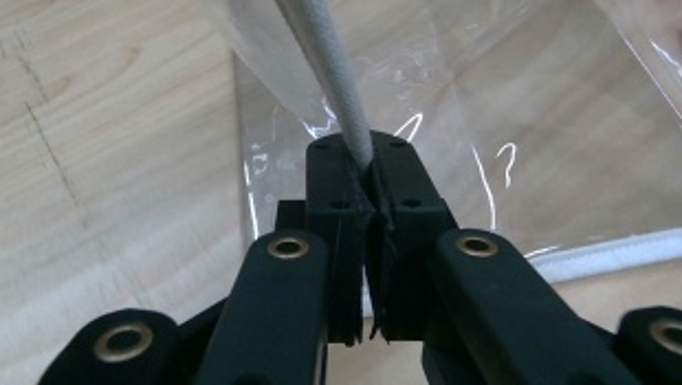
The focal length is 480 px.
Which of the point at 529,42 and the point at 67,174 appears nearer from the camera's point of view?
the point at 67,174

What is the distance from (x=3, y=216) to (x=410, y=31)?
0.197m

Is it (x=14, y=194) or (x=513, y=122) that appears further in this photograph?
(x=513, y=122)

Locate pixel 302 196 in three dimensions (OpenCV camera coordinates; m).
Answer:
(-0.015, 0.002, 0.189)

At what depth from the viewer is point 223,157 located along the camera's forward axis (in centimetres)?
19.6

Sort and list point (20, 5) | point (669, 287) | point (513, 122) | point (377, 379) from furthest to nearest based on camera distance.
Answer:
point (20, 5), point (513, 122), point (669, 287), point (377, 379)

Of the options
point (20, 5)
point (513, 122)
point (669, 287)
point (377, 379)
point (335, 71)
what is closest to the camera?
point (335, 71)

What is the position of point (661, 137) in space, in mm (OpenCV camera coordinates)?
(141, -24, 212)

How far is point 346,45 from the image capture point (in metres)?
0.233

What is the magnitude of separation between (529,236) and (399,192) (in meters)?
0.112

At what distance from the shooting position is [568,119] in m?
0.215

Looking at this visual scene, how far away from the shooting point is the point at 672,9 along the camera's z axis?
0.258m

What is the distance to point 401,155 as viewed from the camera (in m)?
0.109

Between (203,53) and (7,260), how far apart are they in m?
0.120

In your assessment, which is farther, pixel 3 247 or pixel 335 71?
pixel 3 247

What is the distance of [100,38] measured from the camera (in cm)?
22.8

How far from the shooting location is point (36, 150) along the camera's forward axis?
0.634ft

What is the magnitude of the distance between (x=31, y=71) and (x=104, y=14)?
0.046 meters

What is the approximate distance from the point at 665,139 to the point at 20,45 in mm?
300

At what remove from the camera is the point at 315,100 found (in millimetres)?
216

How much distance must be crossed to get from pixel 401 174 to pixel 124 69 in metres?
0.173

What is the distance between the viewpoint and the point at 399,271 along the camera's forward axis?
87 millimetres

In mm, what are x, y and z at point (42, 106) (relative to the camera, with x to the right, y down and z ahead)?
(-131, -38, 205)
